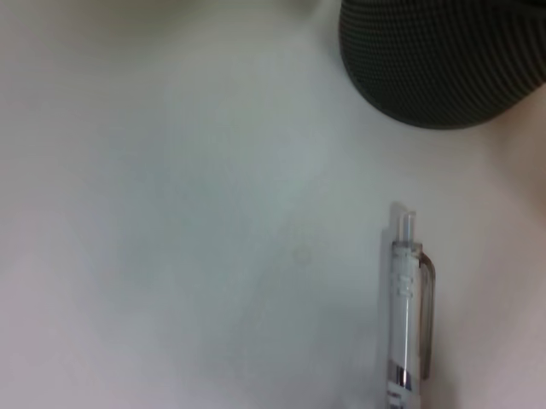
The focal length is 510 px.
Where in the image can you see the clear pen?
(409, 311)

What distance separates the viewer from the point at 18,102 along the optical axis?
0.679 feet

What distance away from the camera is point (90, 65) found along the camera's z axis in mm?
207

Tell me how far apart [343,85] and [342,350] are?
0.329 ft

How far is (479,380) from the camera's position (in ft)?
0.612

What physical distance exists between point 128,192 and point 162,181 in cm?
1.4

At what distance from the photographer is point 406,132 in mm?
197

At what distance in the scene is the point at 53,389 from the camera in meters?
0.196

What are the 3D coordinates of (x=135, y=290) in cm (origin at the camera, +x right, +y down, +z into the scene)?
(-5.5, 3.2, 19.8)

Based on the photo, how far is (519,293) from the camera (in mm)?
189

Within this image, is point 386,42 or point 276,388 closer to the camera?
point 386,42

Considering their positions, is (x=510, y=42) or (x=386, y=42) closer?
(x=510, y=42)

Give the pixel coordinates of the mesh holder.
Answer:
(444, 60)

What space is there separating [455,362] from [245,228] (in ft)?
0.297

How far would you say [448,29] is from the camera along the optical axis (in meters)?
0.120

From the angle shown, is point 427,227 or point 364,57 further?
point 427,227

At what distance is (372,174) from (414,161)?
0.053ft

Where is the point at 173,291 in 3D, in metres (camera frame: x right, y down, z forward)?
(-0.040, 0.033, 0.197)

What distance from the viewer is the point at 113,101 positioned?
20.5cm
